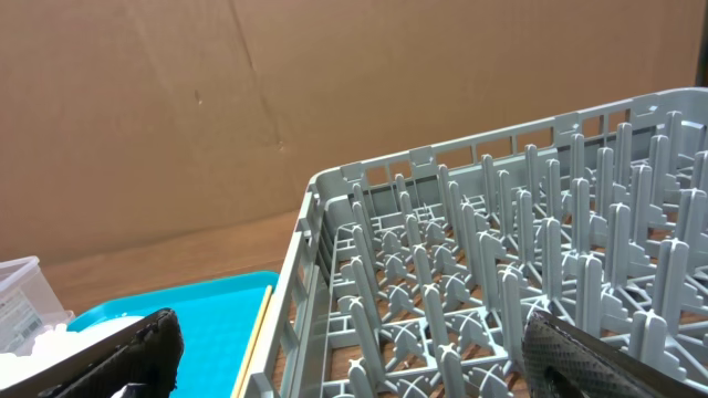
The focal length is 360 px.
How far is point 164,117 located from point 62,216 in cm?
30.7

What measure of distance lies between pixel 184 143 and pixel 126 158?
0.369 feet

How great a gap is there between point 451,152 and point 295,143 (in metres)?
0.255

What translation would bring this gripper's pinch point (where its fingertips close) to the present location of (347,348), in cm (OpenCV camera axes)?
(-0.2, 10.5, 23.7)

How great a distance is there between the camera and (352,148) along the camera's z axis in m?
0.595

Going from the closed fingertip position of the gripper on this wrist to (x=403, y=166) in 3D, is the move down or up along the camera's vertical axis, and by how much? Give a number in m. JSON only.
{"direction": "up", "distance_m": 0.077}

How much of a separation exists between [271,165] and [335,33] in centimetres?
23.4

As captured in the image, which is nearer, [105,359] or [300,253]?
[105,359]

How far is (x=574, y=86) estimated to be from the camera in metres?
0.541

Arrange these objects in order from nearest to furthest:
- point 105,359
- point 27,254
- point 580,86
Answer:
point 105,359, point 580,86, point 27,254

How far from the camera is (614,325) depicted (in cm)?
25.8

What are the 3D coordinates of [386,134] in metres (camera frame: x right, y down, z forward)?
(0.058, -0.102, 0.581)

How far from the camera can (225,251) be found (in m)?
0.574

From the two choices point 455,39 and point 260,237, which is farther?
point 260,237

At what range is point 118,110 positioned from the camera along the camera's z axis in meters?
0.584

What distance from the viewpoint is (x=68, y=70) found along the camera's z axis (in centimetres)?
56.0

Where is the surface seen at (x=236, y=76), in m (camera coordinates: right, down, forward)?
(-0.177, -0.187, 0.554)

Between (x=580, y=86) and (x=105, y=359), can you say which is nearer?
(x=105, y=359)

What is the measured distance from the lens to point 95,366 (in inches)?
2.56

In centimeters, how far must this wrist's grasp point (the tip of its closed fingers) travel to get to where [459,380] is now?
14.6

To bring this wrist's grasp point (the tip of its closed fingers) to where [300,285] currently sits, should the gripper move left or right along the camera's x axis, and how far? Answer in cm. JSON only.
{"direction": "left", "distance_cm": 4.2}

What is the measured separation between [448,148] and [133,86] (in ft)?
1.628

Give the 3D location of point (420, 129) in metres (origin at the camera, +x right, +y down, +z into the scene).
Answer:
(0.113, -0.109, 0.576)

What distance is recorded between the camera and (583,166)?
429 millimetres

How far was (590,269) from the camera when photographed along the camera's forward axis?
0.790 feet

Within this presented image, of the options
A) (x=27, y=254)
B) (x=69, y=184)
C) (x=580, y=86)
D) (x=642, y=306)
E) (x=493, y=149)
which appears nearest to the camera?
(x=642, y=306)

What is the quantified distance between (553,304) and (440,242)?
14.9 centimetres
